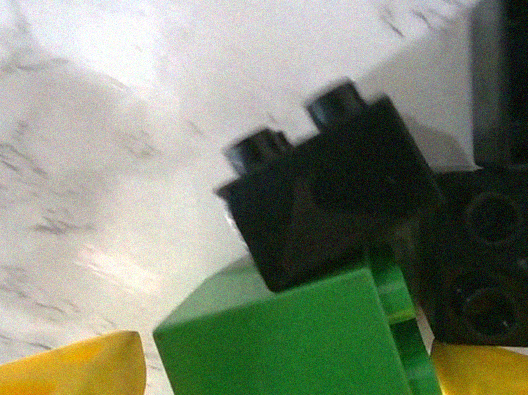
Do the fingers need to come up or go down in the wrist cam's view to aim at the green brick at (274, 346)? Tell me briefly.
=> The gripper should go up.
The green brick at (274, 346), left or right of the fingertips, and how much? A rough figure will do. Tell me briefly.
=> Just about 2 mm to the left.
